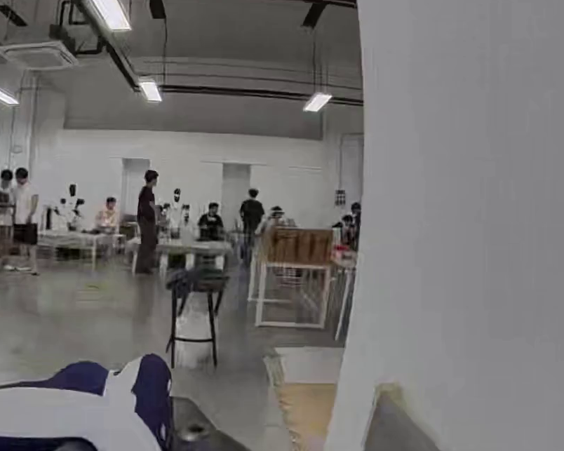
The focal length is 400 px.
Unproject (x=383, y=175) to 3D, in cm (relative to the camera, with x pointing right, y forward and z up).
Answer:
(30.5, 117.5, 14.3)

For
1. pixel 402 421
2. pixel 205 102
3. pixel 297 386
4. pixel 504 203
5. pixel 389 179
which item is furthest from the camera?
pixel 205 102

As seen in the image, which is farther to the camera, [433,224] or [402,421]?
[433,224]

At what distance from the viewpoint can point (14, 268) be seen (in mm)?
5195

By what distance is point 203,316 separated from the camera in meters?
3.030

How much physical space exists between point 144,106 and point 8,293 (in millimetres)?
4445

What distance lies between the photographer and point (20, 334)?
111.45 inches

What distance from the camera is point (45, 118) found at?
6.471 m

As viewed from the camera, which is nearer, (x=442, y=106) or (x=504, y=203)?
(x=504, y=203)

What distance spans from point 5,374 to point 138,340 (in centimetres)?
132.0

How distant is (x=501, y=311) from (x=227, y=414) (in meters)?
2.037

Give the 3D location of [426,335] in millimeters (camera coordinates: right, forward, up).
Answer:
(328, 845, -233)

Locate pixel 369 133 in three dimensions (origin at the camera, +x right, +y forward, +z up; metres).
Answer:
(0.296, 1.292, 0.293)

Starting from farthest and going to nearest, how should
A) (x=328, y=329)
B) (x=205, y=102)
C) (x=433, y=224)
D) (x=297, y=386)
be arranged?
1. (x=205, y=102)
2. (x=328, y=329)
3. (x=297, y=386)
4. (x=433, y=224)

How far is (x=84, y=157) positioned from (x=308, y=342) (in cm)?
535.8

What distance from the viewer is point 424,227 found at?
916mm

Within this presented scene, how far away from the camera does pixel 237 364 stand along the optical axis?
3.049m

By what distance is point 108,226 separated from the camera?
21.518ft

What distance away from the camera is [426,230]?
910 mm

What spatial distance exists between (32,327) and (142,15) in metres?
6.221

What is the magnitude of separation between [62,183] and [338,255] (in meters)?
5.121

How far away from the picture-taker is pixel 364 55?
1317 mm

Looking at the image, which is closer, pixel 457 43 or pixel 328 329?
pixel 457 43
